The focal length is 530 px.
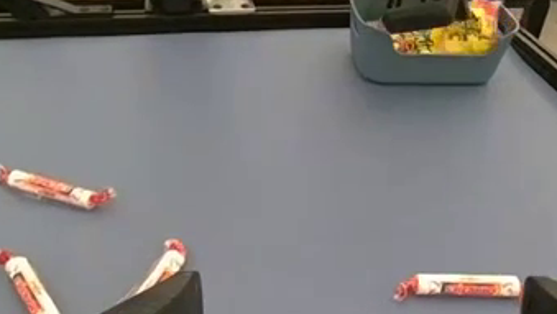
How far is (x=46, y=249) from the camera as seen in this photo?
1.081 feet

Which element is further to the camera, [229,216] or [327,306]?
[229,216]

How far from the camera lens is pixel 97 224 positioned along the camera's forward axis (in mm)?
348

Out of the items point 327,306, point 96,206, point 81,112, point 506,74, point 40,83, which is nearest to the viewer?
point 327,306

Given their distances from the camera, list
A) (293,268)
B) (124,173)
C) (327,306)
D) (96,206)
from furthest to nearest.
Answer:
(124,173) > (96,206) > (293,268) > (327,306)

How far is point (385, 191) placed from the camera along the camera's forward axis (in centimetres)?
38.3

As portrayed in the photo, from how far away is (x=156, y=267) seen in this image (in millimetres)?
311

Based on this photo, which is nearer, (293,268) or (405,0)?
(293,268)

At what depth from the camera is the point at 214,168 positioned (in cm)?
39.9

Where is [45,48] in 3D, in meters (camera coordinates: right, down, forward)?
(-0.224, -0.103, 0.539)

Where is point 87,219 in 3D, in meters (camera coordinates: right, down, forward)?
(-0.123, 0.041, 0.352)

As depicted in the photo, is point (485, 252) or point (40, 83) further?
point (40, 83)

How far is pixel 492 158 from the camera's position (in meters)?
0.422

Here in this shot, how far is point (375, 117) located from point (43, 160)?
0.870 feet

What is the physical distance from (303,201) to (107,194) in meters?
0.131

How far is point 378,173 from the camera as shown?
1.315ft

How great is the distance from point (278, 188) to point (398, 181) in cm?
9.1

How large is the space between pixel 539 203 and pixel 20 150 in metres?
0.386

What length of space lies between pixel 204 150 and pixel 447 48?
0.834 ft

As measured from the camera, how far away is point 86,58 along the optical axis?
1.730ft

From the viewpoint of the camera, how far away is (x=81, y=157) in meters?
0.404

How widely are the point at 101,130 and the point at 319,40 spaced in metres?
0.261

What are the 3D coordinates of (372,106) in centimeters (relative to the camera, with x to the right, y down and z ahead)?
(8.5, -4.5, 47.8)
